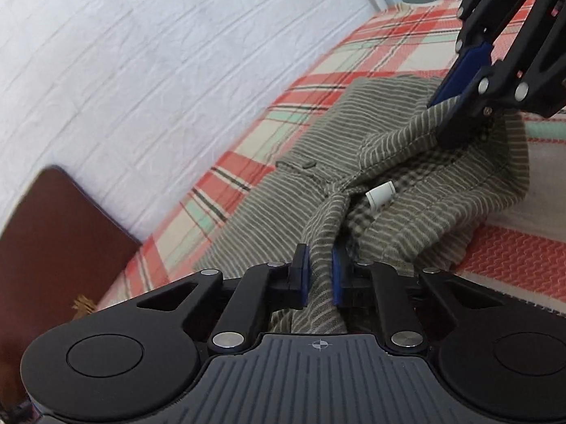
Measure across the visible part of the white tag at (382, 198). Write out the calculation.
Physical size ≈ 1.6 cm
Edge pixels: (369, 205), (396, 192)
Apparent size = √((396 − 369)² + (205 − 192)²) = 30 px
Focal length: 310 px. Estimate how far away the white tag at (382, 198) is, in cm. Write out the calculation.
Depth = focal length × physical size ÷ apparent size = 310 × 1.6 ÷ 30 = 16.5 cm
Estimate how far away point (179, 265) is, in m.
0.360
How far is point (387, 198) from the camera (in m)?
0.152
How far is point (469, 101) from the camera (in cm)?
13.7
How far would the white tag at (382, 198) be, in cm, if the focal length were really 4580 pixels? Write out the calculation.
Depth = focal length × physical size ÷ apparent size = 4580 × 1.6 ÷ 30 = 244.3 cm
